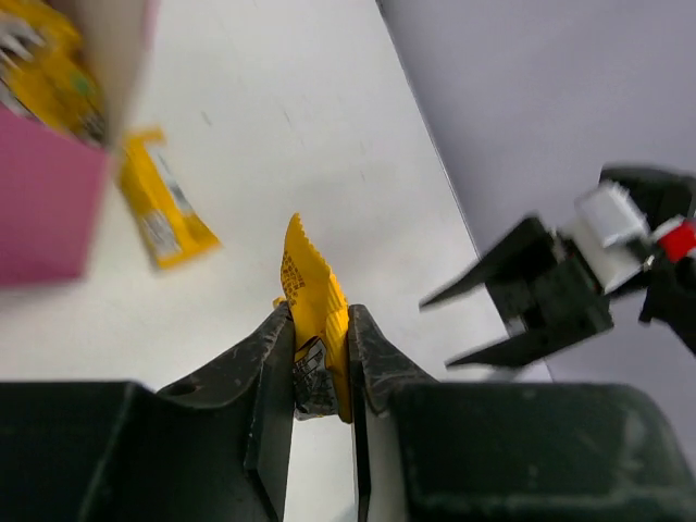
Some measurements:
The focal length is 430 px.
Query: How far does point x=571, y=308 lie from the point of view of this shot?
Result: 330 millimeters
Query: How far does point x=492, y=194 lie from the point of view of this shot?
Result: 757 millimeters
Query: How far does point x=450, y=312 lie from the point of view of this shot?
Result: 677 millimeters
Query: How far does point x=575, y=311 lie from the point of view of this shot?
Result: 325 millimeters
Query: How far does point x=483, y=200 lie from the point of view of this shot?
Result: 771 millimeters
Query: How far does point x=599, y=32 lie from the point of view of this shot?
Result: 570 millimeters
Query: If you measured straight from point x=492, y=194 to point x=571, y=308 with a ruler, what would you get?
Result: 464 millimeters
